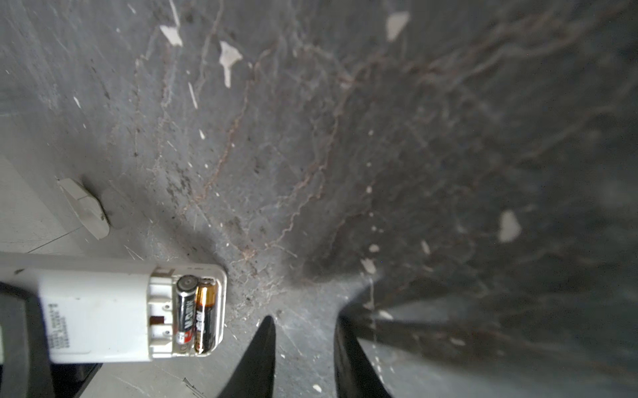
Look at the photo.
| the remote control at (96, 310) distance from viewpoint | 4.3in |
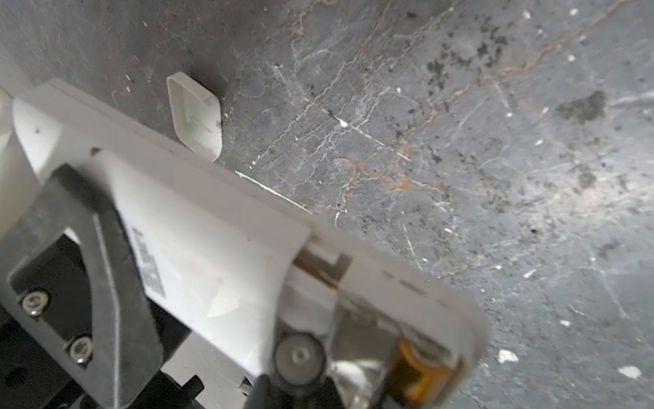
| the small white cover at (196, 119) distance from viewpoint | 10.2in |
